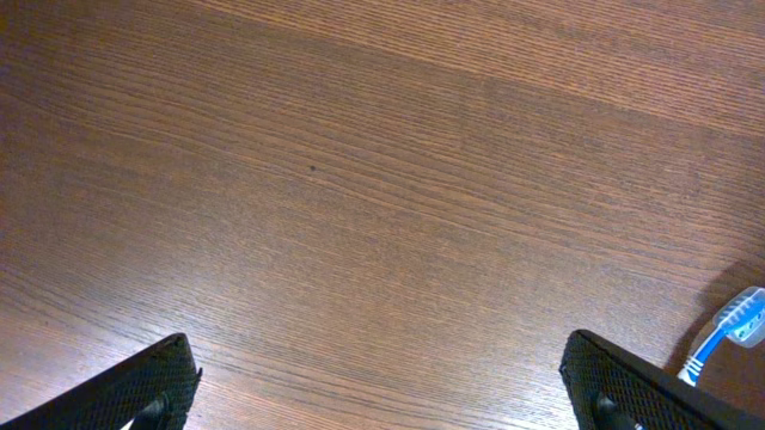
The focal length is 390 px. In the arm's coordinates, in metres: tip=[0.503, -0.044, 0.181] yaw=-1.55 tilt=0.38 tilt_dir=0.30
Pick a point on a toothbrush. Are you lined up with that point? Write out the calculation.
Toothbrush: at (739, 318)
Where the gripper would land: (410, 238)
Gap right in the picture ≈ 0.215 m
Gap up in the picture ≈ -0.043 m
Picture right, in the arm's axes = (cos(yaw), sin(yaw)) = (cos(-1.55), sin(-1.55)) = (0.021, -1.000)
Picture up, in the arm's axes = (-sin(yaw), cos(yaw)) = (1.000, 0.021)
Move = gap right * picture right + gap up * picture up = 0.215 * (0.021, -1.000) + (-0.043) * (1.000, 0.021) = (-0.038, -0.216) m
Goal = tip + move = (0.503, -0.044) + (-0.038, -0.216) = (0.465, -0.260) m
Length of the move = sqrt((-0.038)^2 + (-0.216)^2) = 0.219 m
Lined up (within 0.02 m)? 0.219 >= 0.02, so no
